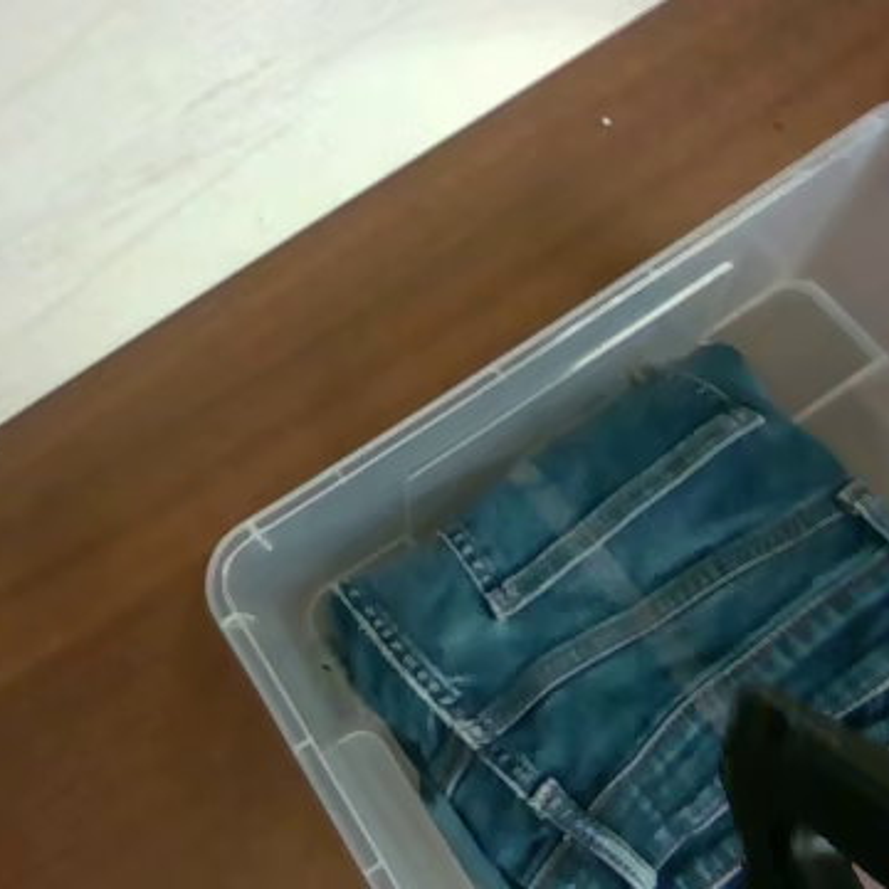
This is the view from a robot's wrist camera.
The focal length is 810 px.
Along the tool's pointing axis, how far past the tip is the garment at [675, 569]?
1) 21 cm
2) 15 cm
1)
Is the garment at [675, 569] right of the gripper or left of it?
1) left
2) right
2)
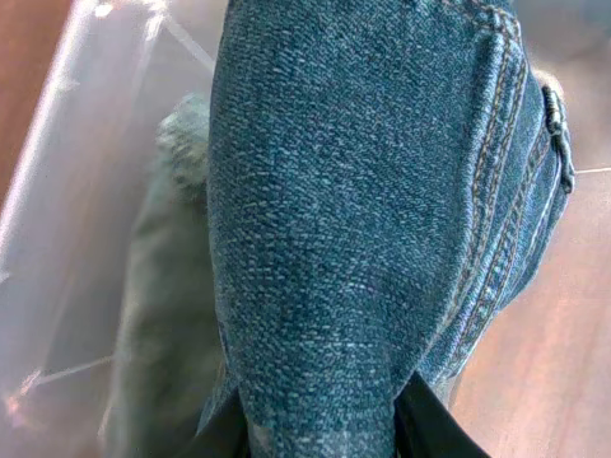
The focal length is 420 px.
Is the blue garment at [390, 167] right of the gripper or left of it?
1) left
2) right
2)
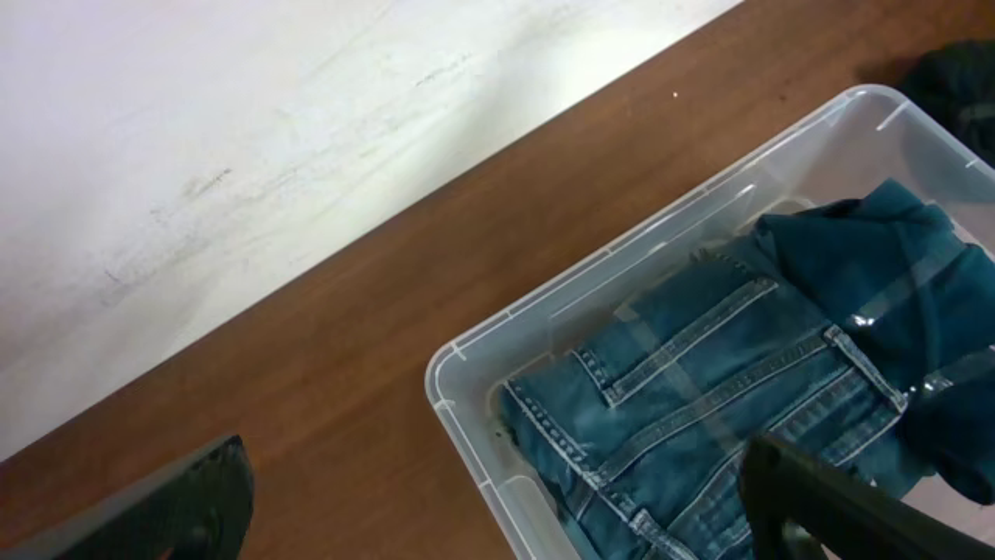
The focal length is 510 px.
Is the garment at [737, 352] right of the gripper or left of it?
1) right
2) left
1)
